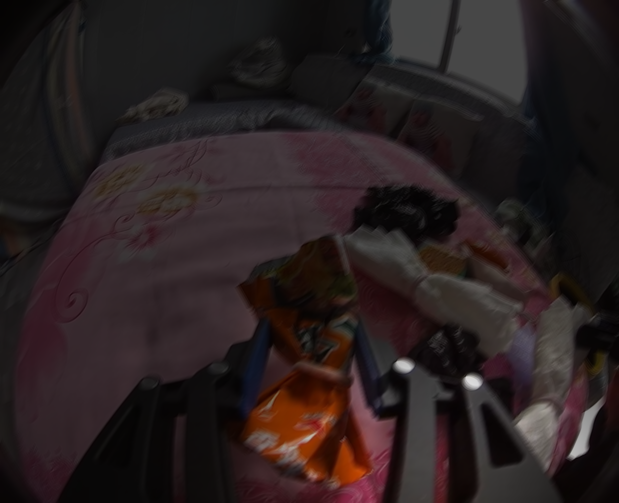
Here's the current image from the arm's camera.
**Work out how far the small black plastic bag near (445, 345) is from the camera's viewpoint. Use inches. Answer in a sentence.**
The distance between the lens and the small black plastic bag near (445, 345) is 4.9 inches.

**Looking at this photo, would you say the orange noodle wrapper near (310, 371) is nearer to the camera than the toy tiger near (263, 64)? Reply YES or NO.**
YES

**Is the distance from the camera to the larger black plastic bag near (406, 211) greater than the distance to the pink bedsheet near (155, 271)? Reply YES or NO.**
YES

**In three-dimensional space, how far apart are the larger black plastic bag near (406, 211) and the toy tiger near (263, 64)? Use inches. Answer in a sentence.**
The Euclidean distance from the larger black plastic bag near (406, 211) to the toy tiger near (263, 64) measures 82.1 inches.

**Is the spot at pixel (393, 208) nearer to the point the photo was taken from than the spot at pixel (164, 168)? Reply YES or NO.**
YES

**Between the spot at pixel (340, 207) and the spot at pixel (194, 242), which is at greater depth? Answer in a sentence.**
Comparing how far the spot at pixel (340, 207) and the spot at pixel (194, 242) are from the camera, the farther is the spot at pixel (340, 207).

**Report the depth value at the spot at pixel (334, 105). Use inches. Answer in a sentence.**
Looking through the camera, the spot at pixel (334, 105) is about 57.3 inches away.

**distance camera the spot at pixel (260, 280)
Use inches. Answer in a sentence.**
The depth of the spot at pixel (260, 280) is 5.3 inches.

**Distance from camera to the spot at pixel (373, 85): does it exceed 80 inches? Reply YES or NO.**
NO

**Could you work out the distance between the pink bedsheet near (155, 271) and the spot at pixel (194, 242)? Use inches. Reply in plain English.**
Straight-line distance, the pink bedsheet near (155, 271) to the spot at pixel (194, 242): 1.9 inches.

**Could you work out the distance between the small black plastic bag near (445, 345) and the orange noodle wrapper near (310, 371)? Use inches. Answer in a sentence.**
The distance from the small black plastic bag near (445, 345) to the orange noodle wrapper near (310, 371) is 3.5 inches.

